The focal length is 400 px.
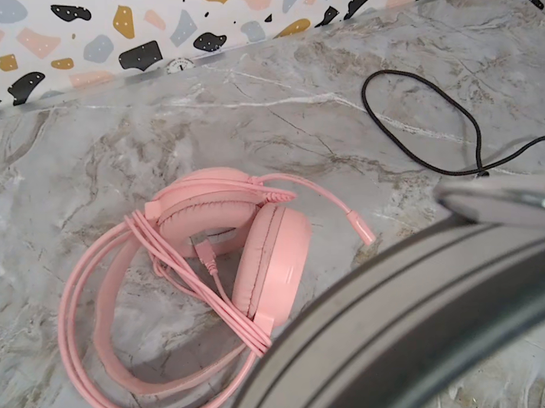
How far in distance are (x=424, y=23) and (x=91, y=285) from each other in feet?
1.95

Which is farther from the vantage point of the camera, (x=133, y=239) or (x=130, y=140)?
(x=130, y=140)

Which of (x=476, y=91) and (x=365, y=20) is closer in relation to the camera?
(x=476, y=91)

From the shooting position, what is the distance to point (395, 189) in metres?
0.48

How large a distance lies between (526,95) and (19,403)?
0.69 meters

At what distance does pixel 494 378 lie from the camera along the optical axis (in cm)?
37.9

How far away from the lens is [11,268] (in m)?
0.36

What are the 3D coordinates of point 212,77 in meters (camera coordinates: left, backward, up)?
(0.084, -0.536, 0.154)

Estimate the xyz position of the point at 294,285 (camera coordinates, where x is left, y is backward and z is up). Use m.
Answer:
(-0.015, -0.306, -0.060)

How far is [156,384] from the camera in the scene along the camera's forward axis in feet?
0.99

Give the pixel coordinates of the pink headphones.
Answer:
(192,296)

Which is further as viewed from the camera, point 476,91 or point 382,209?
point 476,91

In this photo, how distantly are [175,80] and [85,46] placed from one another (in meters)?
0.12

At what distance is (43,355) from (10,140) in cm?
24.7

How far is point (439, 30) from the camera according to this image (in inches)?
25.65

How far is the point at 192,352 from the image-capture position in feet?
1.14

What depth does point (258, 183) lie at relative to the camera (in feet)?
1.11

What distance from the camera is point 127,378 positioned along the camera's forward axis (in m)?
0.29
